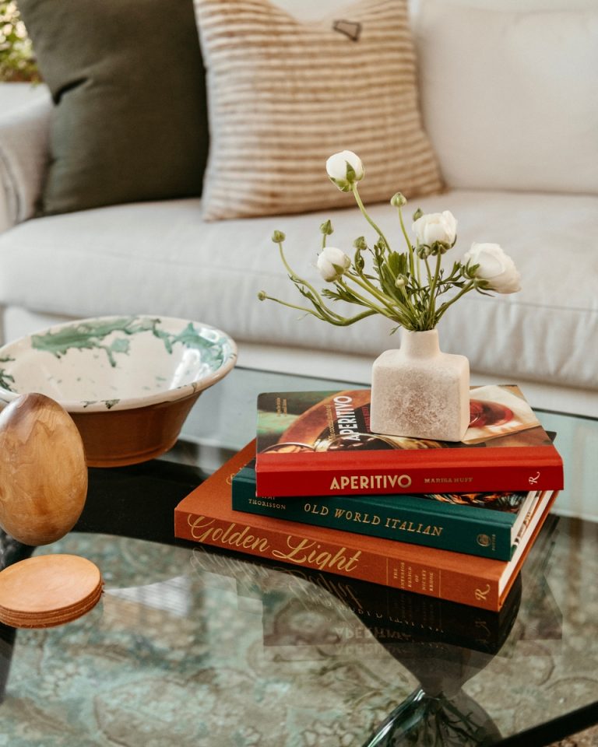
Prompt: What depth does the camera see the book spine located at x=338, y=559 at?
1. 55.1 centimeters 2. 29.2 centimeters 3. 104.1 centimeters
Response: 3. 104.1 centimeters

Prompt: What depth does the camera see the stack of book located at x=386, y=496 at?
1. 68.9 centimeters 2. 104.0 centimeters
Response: 2. 104.0 centimeters

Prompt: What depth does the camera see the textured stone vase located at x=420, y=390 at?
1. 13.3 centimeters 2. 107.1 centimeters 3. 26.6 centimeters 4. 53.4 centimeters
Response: 2. 107.1 centimeters

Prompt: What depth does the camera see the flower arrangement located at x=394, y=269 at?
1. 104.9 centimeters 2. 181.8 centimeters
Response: 1. 104.9 centimeters

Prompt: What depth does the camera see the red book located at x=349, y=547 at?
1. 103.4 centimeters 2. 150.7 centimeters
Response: 1. 103.4 centimeters

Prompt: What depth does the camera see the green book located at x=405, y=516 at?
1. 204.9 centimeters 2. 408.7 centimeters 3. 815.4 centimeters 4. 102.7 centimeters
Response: 4. 102.7 centimeters

